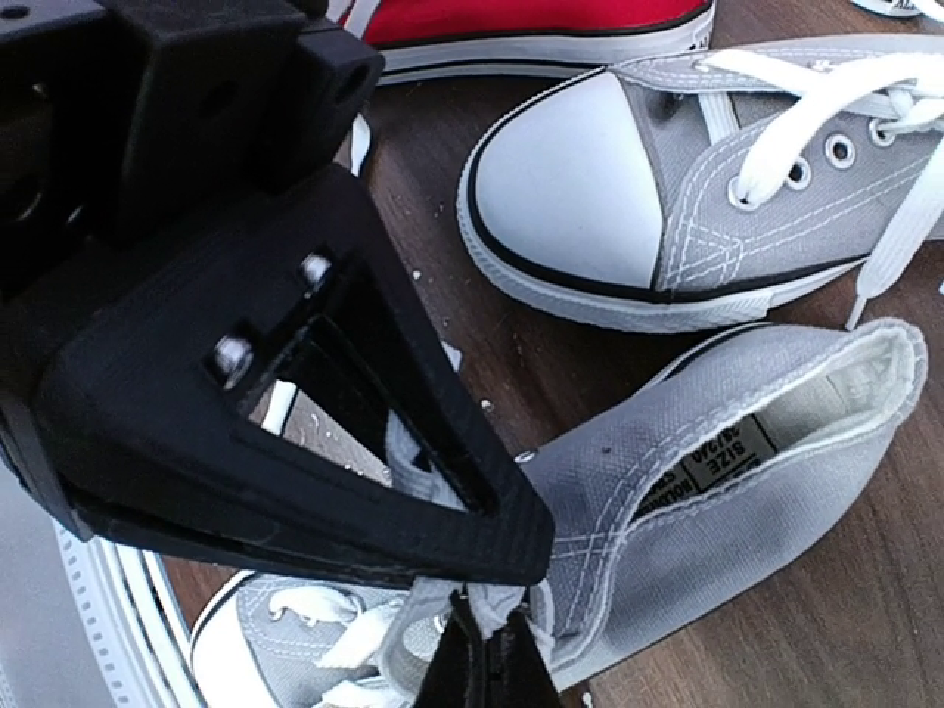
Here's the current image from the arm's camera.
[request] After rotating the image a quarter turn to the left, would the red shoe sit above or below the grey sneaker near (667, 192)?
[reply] Below.
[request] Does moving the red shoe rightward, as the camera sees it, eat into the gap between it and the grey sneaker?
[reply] Yes.
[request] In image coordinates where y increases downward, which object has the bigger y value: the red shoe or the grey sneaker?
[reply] The grey sneaker.
